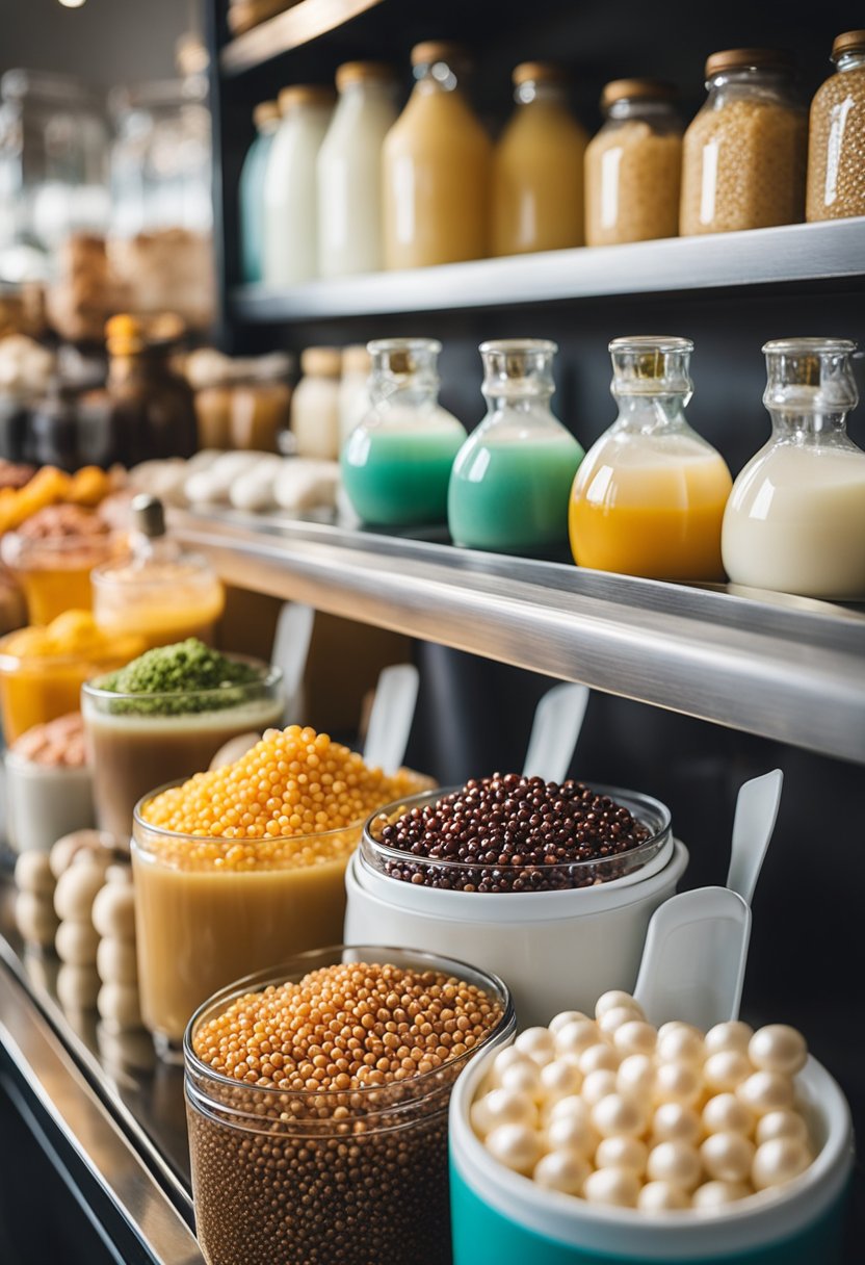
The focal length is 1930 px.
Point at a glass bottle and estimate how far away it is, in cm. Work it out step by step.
Location: (650, 474)
Edge pixels: (650, 338), (650, 575)
Apparent span = 575 - 338 = 237 px
Physical span: about 16.6 cm
Distance = focal length * physical span / apparent span = 1930 * 16.6 / 237 = 135.2 cm
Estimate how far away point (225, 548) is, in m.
1.82
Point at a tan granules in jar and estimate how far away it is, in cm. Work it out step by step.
Location: (742, 168)
Edge pixels: (689, 234), (788, 106)
Apparent span = sqrt((788 - 689)^2 + (234 - 106)^2) = 162 px
Physical span: about 11.4 cm
Distance = focal length * physical span / apparent span = 1930 * 11.4 / 162 = 135.8 cm
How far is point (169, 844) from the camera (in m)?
1.48
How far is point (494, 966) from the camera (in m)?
1.31
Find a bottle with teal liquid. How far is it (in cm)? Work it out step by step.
Location: (514, 457)
Edge pixels: (506, 550), (524, 338)
Apparent span = sqrt((524 - 506)^2 + (550 - 338)^2) = 213 px
Physical span: about 16.5 cm
Distance = focal length * physical span / apparent span = 1930 * 16.5 / 213 = 149.5 cm
